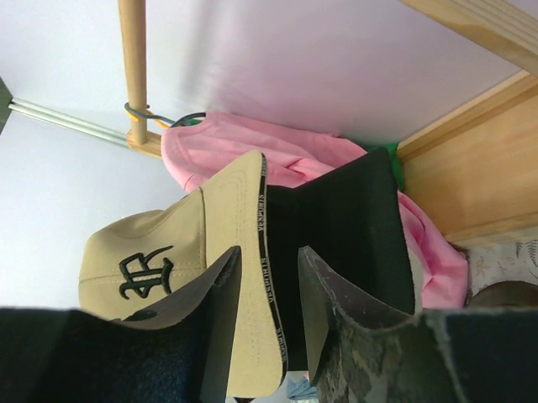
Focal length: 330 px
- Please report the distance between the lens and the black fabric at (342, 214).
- 9.5 inches
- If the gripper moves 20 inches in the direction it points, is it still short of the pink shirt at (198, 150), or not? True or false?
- False
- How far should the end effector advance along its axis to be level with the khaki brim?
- 2.8 inches
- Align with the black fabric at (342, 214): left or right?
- Right
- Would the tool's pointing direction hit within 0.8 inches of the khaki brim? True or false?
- False
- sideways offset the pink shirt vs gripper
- Left: 4.1 inches
